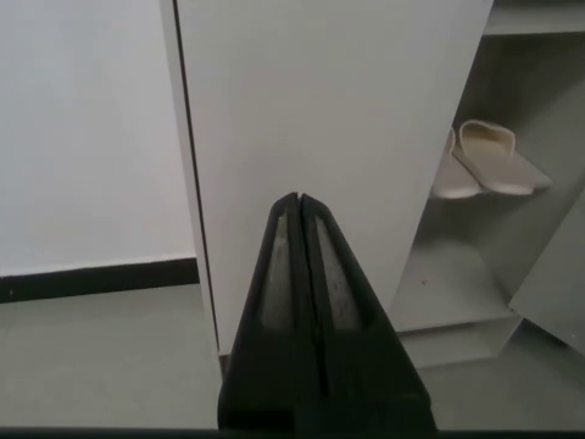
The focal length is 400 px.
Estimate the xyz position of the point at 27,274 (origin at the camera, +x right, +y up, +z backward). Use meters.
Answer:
(-0.490, -0.102, -0.696)

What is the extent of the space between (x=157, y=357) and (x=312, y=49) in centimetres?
58.4

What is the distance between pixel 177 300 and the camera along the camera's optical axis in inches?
29.56

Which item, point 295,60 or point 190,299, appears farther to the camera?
point 190,299

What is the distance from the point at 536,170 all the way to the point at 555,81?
0.117m

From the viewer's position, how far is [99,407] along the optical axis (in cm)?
60.9

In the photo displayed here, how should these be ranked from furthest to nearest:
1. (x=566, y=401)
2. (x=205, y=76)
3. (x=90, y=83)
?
(x=566, y=401), (x=90, y=83), (x=205, y=76)

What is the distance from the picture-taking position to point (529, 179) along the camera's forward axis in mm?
523

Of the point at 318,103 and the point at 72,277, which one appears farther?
the point at 72,277

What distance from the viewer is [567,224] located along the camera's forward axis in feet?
1.720

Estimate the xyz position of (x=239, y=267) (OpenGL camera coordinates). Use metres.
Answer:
(-0.056, -0.051, -0.413)

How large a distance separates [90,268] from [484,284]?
2.289ft

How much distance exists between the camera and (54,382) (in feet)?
2.072

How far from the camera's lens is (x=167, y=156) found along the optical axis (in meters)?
0.619

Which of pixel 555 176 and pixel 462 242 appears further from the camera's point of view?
pixel 462 242

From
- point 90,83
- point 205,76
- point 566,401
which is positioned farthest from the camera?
point 566,401

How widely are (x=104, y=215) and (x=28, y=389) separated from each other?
0.313 m

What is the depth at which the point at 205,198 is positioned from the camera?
1.136 feet

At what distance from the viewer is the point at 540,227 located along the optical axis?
1.925 ft

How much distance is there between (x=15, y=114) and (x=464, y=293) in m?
0.733

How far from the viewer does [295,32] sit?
0.913 ft

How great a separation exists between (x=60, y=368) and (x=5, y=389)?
0.087 m

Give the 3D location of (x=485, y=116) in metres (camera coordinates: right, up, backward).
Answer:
(0.314, 0.168, -0.670)
